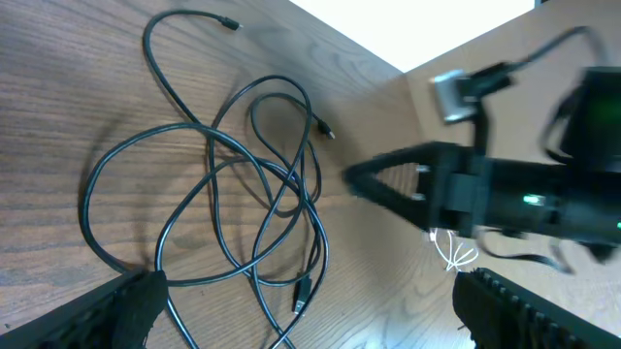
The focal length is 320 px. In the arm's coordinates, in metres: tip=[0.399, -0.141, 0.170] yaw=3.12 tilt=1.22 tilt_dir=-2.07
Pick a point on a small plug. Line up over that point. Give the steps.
Small plug: at (324, 129)
Where the gripper would land: (81, 319)
Offset right in the picture ≈ 0.230 m
Offset up in the picture ≈ 0.286 m
Picture right, in the arm's axes = (cos(yaw), sin(yaw)) = (cos(3.12), sin(3.12)) = (-1.000, 0.022)
Picture up, in the arm's axes = (-sin(yaw), cos(yaw)) = (-0.022, -1.000)
Move = offset right × picture right + offset up × picture up = 0.230 × (-1.000, 0.022) + 0.286 × (-0.022, -1.000) = (-0.236, -0.281) m
Goal = tip + move = (0.399, -0.141) + (-0.236, -0.281) = (0.163, -0.422) m
Length of the move = √((-0.236)² + (-0.281)²) = 0.367 m
Lined up to begin with (within 0.02 m)? 0.367 ≥ 0.02, so no
